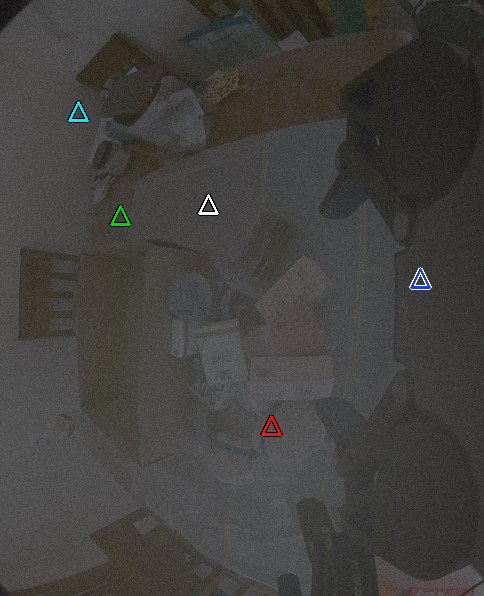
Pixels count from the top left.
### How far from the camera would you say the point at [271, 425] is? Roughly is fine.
about 28 cm

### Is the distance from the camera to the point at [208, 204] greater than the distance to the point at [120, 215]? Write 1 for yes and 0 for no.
0

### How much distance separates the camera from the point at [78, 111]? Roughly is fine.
about 88 cm

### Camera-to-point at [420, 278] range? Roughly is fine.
about 5 cm

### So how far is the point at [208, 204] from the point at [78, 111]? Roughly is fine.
about 123 cm

